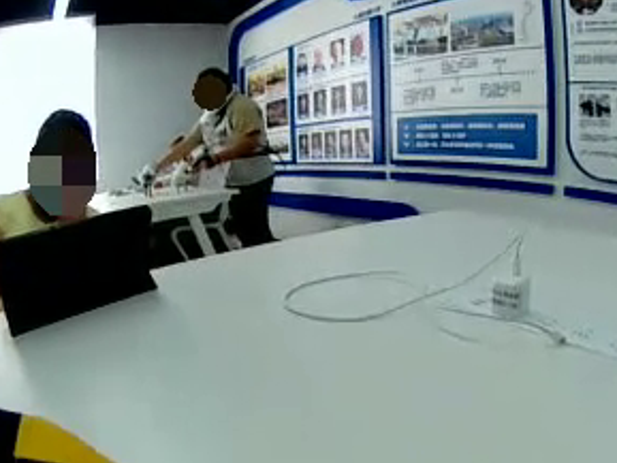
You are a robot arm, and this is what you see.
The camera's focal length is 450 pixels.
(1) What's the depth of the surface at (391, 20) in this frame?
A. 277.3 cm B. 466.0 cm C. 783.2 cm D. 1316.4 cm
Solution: A.
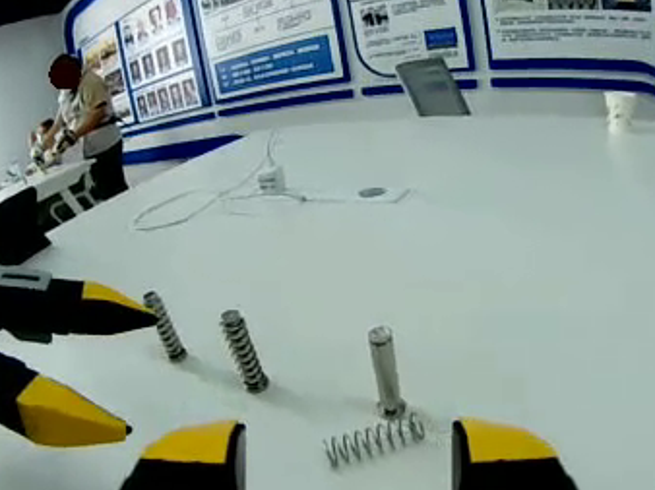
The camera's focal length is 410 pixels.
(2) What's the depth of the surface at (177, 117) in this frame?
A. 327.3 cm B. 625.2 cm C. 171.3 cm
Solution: A.
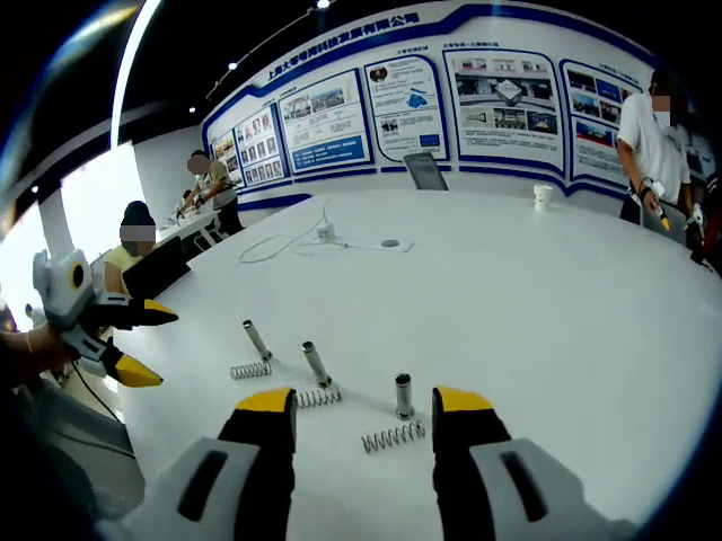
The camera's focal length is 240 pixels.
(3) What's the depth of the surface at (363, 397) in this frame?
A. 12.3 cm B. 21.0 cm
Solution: B.
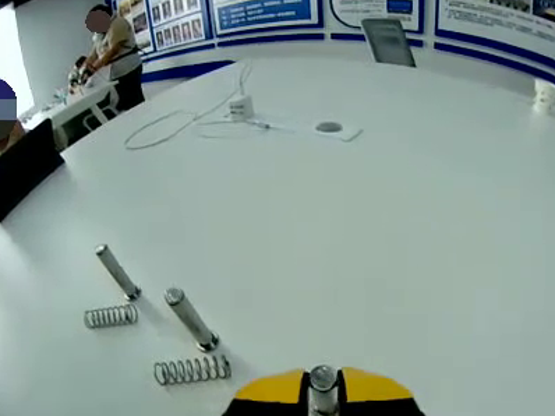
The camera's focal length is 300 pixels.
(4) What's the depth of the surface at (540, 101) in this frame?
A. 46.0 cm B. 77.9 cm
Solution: A.
